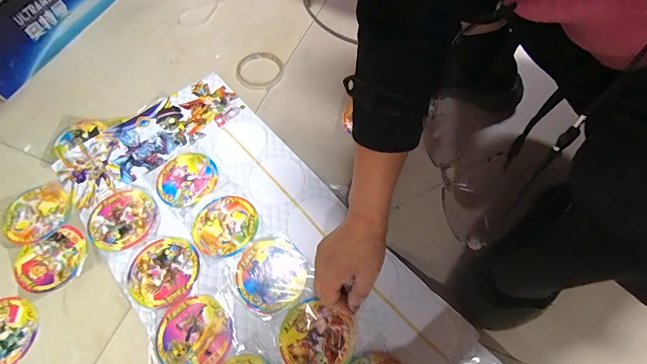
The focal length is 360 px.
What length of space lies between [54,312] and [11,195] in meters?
0.232

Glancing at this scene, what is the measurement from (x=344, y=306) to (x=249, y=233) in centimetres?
18.5

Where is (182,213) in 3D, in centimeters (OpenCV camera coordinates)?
(-21.6, 4.8, 55.0)

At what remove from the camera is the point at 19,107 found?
0.674 m

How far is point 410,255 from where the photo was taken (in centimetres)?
52.9

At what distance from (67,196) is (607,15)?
0.676 metres

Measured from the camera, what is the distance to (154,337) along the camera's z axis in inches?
18.20

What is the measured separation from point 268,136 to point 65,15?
0.505m

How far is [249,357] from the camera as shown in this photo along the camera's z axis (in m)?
0.458

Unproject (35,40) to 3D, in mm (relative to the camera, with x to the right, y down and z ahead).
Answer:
(-541, -267, 675)

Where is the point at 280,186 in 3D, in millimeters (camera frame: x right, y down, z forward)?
(-67, 7, 563)

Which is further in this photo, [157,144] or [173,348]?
[157,144]

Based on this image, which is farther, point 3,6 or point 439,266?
point 3,6

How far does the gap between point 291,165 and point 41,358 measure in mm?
420

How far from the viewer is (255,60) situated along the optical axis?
0.697 meters

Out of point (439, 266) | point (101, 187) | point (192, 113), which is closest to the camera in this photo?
point (439, 266)

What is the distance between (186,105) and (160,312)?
35.8 cm

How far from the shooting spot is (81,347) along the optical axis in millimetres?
469

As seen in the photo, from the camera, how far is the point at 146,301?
18.93 inches

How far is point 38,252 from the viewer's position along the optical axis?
528 millimetres

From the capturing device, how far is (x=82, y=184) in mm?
572

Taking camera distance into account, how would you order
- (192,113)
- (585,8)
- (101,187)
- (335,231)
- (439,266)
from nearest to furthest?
(585,8) < (335,231) < (439,266) < (101,187) < (192,113)

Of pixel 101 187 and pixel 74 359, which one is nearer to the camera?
pixel 74 359
